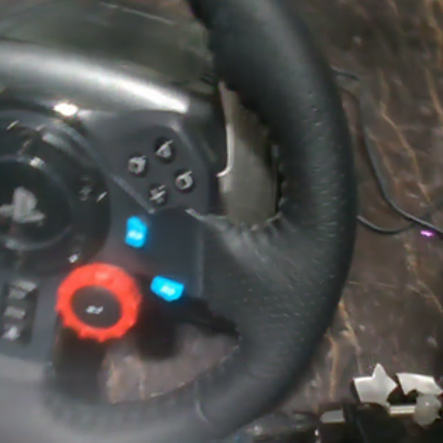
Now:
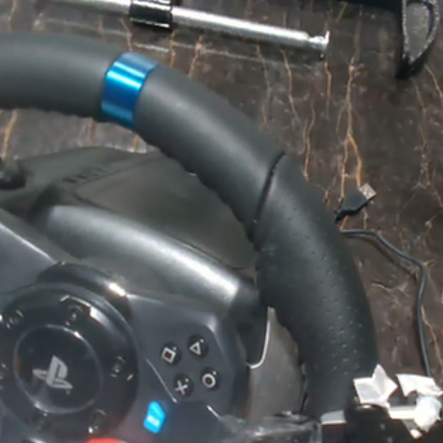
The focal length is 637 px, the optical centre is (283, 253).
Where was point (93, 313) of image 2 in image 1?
[46, 137]
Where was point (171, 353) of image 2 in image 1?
[138, 163]
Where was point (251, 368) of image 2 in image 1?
[219, 176]
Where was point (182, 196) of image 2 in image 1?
[105, 25]
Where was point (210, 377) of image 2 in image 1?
[184, 178]
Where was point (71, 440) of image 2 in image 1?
[54, 275]
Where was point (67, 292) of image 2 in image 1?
[12, 119]
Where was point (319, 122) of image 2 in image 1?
out of view
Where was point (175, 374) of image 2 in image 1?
[147, 184]
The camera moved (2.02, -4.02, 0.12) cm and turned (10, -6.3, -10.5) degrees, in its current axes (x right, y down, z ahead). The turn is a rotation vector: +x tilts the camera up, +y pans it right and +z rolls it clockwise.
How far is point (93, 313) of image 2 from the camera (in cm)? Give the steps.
In image 1: (46, 137)
Lens distortion: small
With the camera's turn undone = (46, 137) rotated by (-10, 6.3, 10.5) degrees = (140, 218)
Parallax in y = 218 - 313 = -95 px
Pixels from centre = 218 - 253 = -35 px
Depth = (focal length · move down - pixels from centre · move ahead) / parallax = (637 · (-4.02) - (-35) · 0.12) / (-95) = (-2560.74 - (-4.2)) / (-95) = -2556.54 / (-95) = 26.9 cm
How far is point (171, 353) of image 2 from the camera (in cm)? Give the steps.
In image 1: (138, 163)
Lens distortion: small
With the camera's turn undone = (138, 163) rotated by (-10, 6.3, 10.5) degrees = (219, 257)
Parallax in y = 257 - 353 = -96 px
Pixels from centre = 257 - 253 = 4 px
Depth = (focal length · move down - pixels from centre · move ahead) / parallax = (637 · (-4.02) - 4 · 0.12) / (-96) = (-2560.74 - 0.48) / (-96) = -2561.22 / (-96) = 26.7 cm
